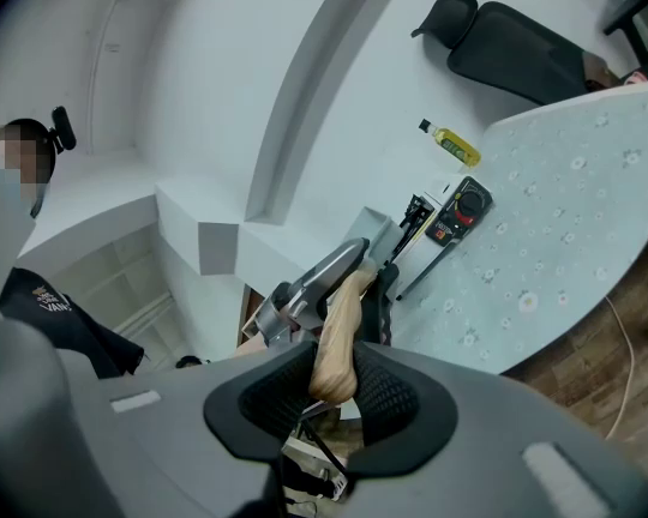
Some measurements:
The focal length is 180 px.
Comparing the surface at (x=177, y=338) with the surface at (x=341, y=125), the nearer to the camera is the surface at (x=341, y=125).
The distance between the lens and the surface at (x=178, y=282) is 186.9 cm.
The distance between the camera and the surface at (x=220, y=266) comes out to 102.2 cm.
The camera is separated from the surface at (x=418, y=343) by 26.1 cm.
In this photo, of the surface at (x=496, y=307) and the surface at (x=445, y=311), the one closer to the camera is the surface at (x=496, y=307).
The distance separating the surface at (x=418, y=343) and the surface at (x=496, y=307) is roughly 14.0 cm.
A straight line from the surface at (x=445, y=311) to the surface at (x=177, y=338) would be 481.7 cm long.
